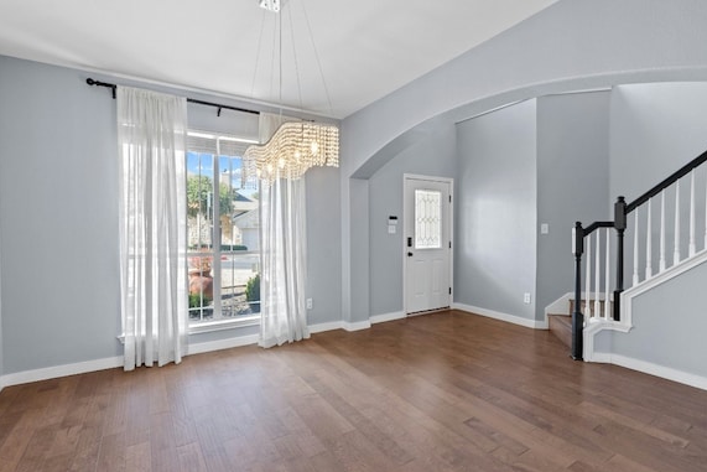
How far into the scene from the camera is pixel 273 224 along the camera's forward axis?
13.4 ft

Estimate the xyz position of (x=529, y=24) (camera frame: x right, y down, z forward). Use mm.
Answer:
(1234, -1481, 2484)

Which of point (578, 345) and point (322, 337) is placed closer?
point (578, 345)

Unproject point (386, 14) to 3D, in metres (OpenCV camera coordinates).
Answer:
(0.23, -1.55, 2.48)

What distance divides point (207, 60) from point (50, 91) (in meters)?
1.46

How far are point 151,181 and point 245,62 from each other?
147cm

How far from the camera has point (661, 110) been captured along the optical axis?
13.7ft

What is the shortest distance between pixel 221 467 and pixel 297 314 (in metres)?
2.33

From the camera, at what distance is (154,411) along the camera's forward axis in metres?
2.56

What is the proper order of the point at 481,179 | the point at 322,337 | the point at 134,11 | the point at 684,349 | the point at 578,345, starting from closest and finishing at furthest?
the point at 134,11, the point at 684,349, the point at 578,345, the point at 322,337, the point at 481,179

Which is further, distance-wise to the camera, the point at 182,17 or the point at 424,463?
the point at 182,17

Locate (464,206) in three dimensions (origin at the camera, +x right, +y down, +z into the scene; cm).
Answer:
(189, -50, 591)

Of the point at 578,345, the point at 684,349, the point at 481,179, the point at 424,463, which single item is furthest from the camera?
the point at 481,179

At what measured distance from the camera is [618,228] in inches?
135

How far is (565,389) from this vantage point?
2.86 meters

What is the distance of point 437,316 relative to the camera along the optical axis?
5.42 m

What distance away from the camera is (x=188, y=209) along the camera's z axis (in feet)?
12.5

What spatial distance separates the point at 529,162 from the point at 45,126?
5.51m

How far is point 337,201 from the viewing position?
471 centimetres

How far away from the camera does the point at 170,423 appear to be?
2.41 metres

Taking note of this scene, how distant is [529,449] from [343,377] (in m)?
1.59

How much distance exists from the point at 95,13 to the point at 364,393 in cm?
343

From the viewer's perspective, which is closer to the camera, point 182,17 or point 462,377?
point 182,17
